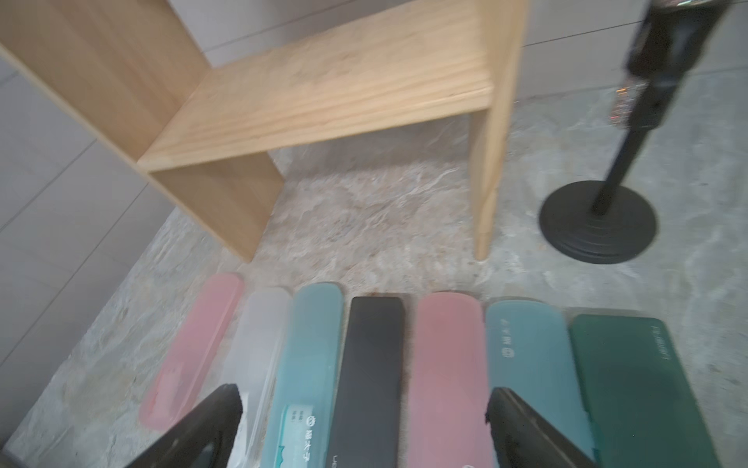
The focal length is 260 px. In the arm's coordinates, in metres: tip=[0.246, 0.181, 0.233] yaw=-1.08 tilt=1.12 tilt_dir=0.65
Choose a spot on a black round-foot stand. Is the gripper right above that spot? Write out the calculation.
Black round-foot stand: pixel (611, 238)
Where the gripper would land: (432, 435)
Offset right in the image ≈ 0.227 m
Offset up in the image ≈ 0.174 m
Image right, in the arm's axes = (cos(yaw), sin(yaw)) = (cos(-1.08), sin(-1.08)) = (0.471, -0.882)
Image up, in the arm's axes = (-sin(yaw), cos(yaw)) = (0.882, 0.471)
Move = offset right × image right + offset up × image up = 0.227 × (0.471, -0.882) + 0.174 × (0.882, 0.471) = (0.260, -0.118) m
Goal = tip + move = (0.246, 0.181) + (0.260, -0.118) = (0.506, 0.063) m
Distance to move = √(0.260² + (-0.118)²) = 0.286 m
Lined up (within 0.02 m)? 0.286 ≥ 0.02, so no
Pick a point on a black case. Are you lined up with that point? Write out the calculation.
Black case: pixel (364, 431)
Where the gripper would land: (432, 435)
Offset right in the image ≈ -0.069 m
Offset up in the image ≈ 0.003 m
Image right, in the arm's axes = (cos(yaw), sin(yaw)) = (cos(-1.08), sin(-1.08)) = (0.471, -0.882)
Image up, in the arm's axes = (-sin(yaw), cos(yaw)) = (0.882, 0.471)
Move = offset right × image right + offset up × image up = -0.069 × (0.471, -0.882) + 0.003 × (0.882, 0.471) = (-0.030, 0.062) m
Goal = tip + move = (0.246, 0.181) + (-0.030, 0.062) = (0.216, 0.243) m
Distance to move = √((-0.030)² + 0.062²) = 0.069 m
Lined up (within 0.02 m)? 0.069 ≥ 0.02, so no
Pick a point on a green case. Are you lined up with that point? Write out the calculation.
Green case: pixel (640, 402)
Where the gripper would land: (432, 435)
Offset right in the image ≈ 0.175 m
Offset up in the image ≈ 0.021 m
Image right, in the arm's axes = (cos(yaw), sin(yaw)) = (cos(-1.08), sin(-1.08)) = (0.471, -0.882)
Image up, in the arm's axes = (-sin(yaw), cos(yaw)) = (0.882, 0.471)
Move = offset right × image right + offset up × image up = 0.175 × (0.471, -0.882) + 0.021 × (0.882, 0.471) = (0.101, -0.144) m
Goal = tip + move = (0.246, 0.181) + (0.101, -0.144) = (0.347, 0.037) m
Distance to move = √(0.101² + (-0.144)²) = 0.176 m
Lined up (within 0.02 m)? 0.176 ≥ 0.02, so no
